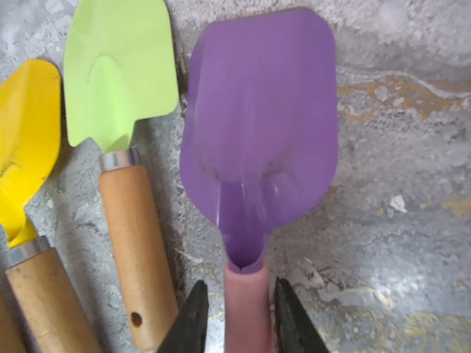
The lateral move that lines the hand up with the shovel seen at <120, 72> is 2.6 inches left.
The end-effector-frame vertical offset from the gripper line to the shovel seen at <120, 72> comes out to 2.8 inches up.
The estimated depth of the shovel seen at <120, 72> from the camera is 4.9 inches.
